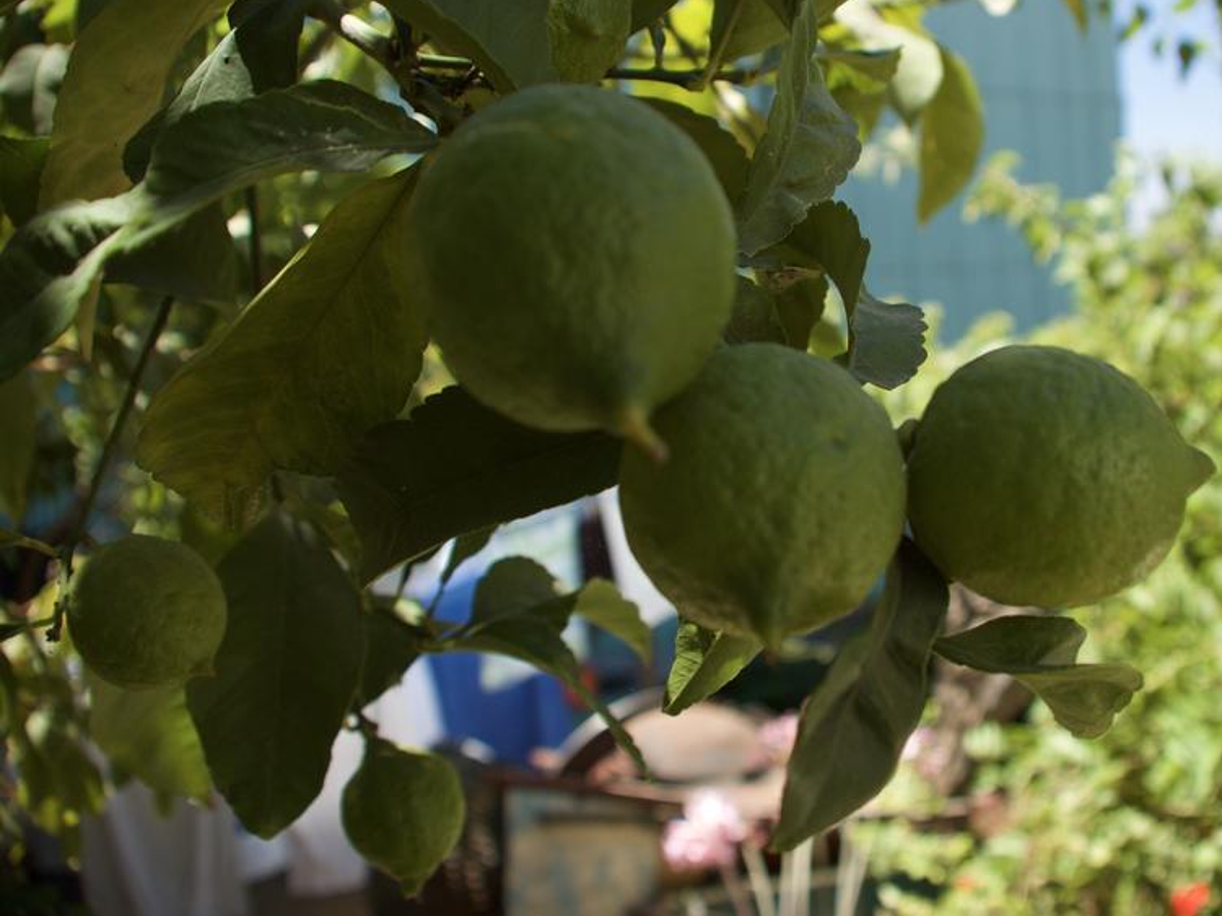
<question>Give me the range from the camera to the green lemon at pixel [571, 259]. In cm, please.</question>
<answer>32.3</answer>
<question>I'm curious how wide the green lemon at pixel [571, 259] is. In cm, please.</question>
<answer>5.9</answer>
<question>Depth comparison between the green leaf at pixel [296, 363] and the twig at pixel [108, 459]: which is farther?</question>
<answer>twig</answer>
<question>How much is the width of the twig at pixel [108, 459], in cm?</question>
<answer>0.3</answer>
